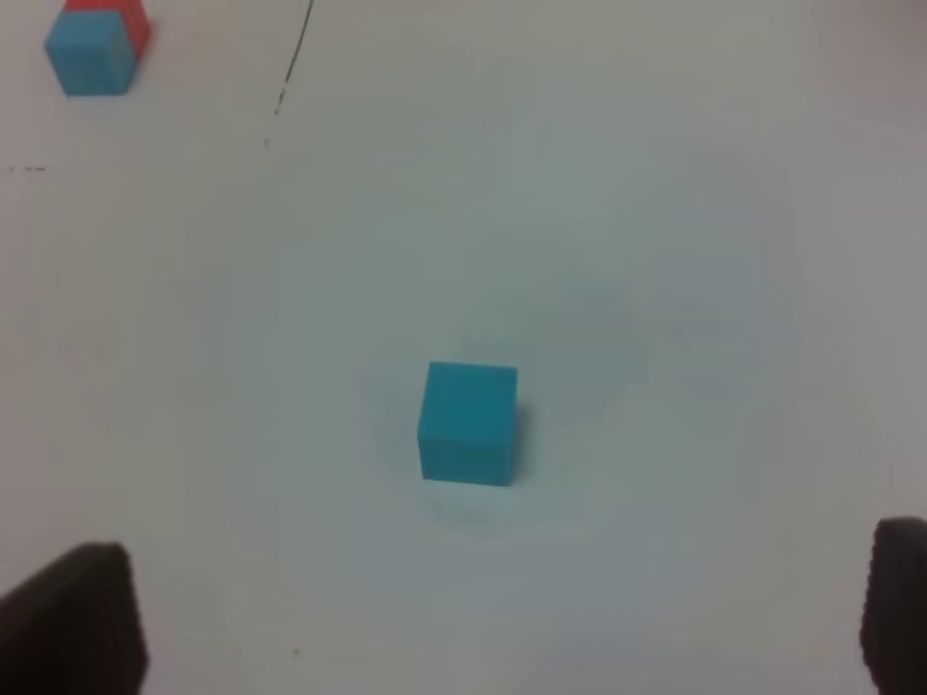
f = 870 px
need width of the cyan cube seen at x=468, y=404
Use mm. -> Approximately 44 millimetres.
How far does the cyan cube seen at x=468, y=404 lie from the point of view of this shot? Use mm. -> The cyan cube seen at x=468, y=404 sits about 401 millimetres away.
